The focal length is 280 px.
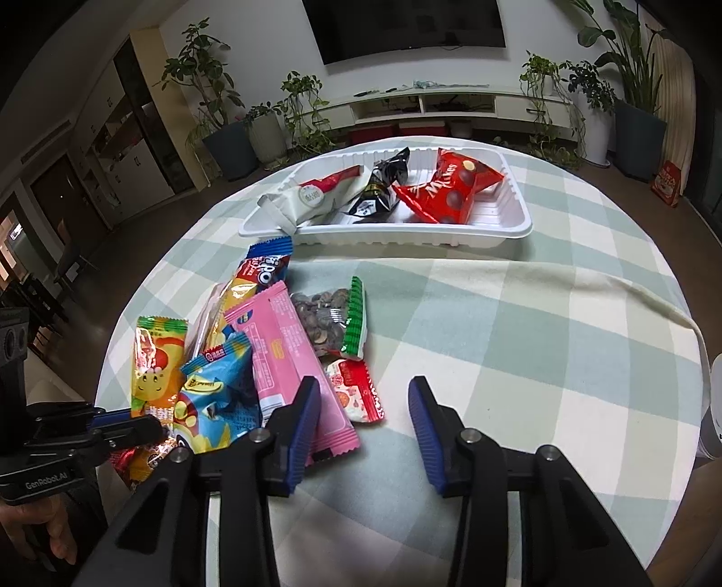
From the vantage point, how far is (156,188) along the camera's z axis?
229.5 cm

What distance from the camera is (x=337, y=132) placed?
163.5 cm

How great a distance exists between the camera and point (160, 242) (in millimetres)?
1689

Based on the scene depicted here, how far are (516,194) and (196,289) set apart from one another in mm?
306

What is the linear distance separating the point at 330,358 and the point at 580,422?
138 millimetres

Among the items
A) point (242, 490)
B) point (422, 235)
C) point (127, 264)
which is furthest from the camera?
point (127, 264)

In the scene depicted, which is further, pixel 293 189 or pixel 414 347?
pixel 293 189

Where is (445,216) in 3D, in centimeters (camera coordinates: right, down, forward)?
(6.3, -7.1, 19.1)

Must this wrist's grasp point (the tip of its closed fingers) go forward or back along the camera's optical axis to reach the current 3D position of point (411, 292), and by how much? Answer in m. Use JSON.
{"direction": "forward", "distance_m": 0.044}

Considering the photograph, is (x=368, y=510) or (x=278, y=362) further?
(x=278, y=362)

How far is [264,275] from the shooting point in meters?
0.168

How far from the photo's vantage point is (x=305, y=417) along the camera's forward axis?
9.1 cm

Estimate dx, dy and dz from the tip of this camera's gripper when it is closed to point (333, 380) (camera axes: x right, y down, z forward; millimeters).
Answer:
(-15, -2, 5)

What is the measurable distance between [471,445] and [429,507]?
51mm

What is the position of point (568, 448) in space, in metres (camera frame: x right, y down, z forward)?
(0.097, 0.064, 0.090)

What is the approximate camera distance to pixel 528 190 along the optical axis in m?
0.229

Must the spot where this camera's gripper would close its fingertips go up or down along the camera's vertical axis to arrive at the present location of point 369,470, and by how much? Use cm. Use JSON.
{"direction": "down", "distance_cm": 3.7}

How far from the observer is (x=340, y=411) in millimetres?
120

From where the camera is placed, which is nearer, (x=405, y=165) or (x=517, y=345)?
(x=517, y=345)

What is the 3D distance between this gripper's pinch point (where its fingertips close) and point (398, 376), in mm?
22

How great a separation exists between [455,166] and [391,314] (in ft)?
0.438

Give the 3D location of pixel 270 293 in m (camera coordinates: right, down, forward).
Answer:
(-0.054, -0.011, 0.158)

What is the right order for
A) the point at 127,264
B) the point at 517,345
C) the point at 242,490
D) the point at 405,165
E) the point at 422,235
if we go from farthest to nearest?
1. the point at 127,264
2. the point at 405,165
3. the point at 422,235
4. the point at 517,345
5. the point at 242,490

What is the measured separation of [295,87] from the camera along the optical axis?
1.354m

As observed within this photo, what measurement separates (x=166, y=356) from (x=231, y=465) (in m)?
0.121

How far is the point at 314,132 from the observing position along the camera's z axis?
1.556 meters

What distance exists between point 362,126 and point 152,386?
1970 mm
